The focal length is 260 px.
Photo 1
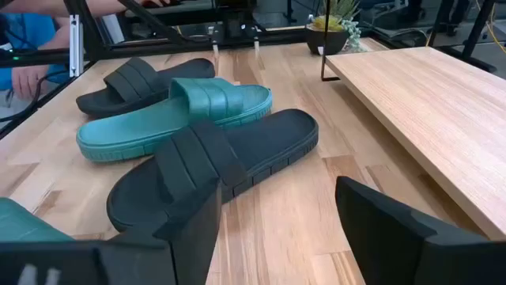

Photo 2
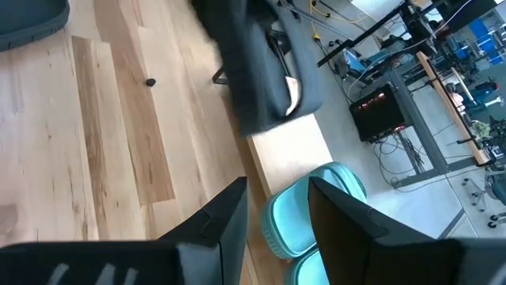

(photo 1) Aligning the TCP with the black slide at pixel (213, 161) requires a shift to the left.
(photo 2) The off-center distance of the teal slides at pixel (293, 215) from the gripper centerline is 3.6 cm to the right.
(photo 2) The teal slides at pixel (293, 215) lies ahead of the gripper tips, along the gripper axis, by 17.8 cm.
